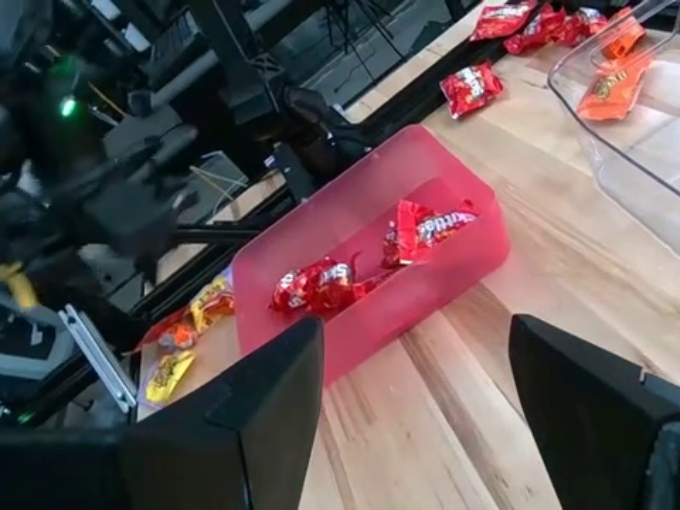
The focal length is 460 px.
For the yellow candy packet @ x=174, y=363 to reach the shiny red candy packet @ x=471, y=87, which vertical direction in the image does it need to move?
Up.
With fingers that open to 10cm, is the shiny red candy packet @ x=471, y=87 too wide for the gripper to close around it? (yes/no)
No.
To place the shiny red candy packet @ x=471, y=87 at the yellow candy packet @ x=174, y=363, which direction across the image would it travel, left or right?
Left.
